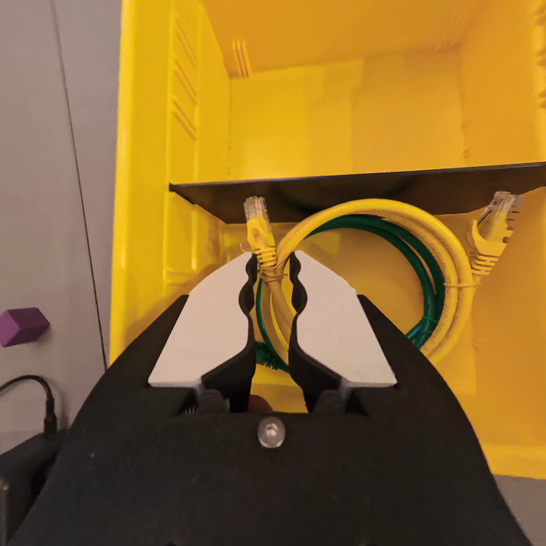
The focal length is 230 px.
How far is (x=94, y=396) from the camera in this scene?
59 millimetres

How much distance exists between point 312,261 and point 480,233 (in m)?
0.092

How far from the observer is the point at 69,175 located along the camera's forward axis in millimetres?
230

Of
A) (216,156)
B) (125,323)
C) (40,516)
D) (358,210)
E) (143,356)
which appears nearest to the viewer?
(40,516)

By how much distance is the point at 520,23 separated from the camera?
13.0 cm

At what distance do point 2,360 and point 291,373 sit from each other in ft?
1.069

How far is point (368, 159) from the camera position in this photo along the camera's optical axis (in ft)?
0.596

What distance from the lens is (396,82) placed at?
0.601ft

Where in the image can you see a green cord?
[425,266]

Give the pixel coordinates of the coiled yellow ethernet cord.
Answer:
[384,215]

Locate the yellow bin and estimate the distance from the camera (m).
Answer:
[142,177], 0.103 m

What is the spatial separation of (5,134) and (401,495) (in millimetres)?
412

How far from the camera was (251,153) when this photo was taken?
0.193 meters

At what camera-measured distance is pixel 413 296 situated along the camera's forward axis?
17.2 cm

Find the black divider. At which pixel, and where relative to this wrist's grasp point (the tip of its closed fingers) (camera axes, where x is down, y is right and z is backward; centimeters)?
[354,189], offset (-3.4, 4.3, 2.0)

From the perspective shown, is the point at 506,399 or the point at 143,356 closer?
the point at 143,356

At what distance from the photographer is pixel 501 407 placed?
0.474ft

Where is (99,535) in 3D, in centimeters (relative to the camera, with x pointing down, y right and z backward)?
(4.2, -2.8, -3.7)

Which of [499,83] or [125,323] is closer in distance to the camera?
[125,323]

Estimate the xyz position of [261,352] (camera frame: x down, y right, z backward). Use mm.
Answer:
(55, -8, -160)

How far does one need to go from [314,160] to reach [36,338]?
1.031 ft
